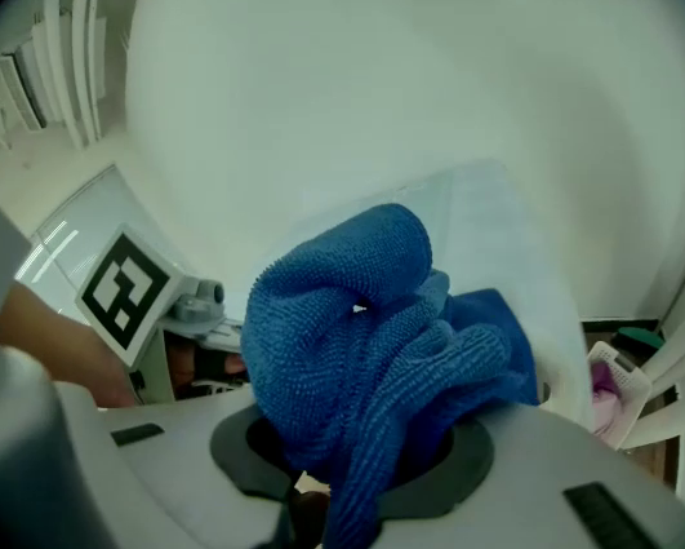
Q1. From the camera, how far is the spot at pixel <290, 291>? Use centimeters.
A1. 7

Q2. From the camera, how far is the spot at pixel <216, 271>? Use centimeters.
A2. 141

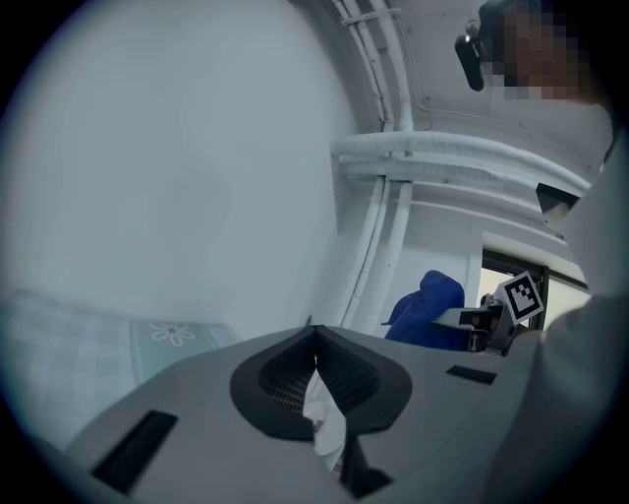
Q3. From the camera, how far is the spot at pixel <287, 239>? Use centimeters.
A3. 80

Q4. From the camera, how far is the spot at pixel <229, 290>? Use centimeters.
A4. 57

